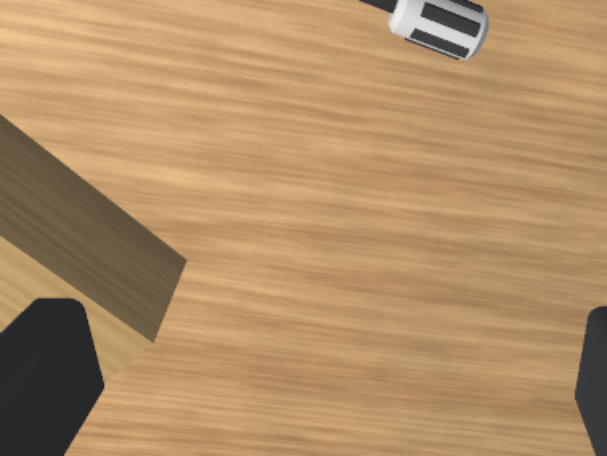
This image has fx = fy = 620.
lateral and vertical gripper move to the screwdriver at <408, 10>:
1 cm to the right, 2 cm up
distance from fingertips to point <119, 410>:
36 cm
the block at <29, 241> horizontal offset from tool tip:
15 cm to the left
